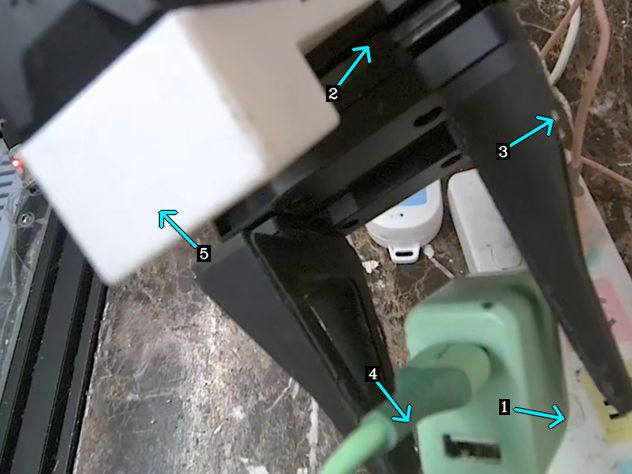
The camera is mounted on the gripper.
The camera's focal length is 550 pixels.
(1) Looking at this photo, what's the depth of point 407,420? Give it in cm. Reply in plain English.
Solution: Its depth is about 9.2 cm.
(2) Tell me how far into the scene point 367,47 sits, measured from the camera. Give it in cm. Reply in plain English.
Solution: Roughly 13.0 cm from the viewpoint.
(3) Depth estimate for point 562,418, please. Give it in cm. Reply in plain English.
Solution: Approximately 12.5 cm.
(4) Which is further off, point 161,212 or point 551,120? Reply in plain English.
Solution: It's point 551,120.
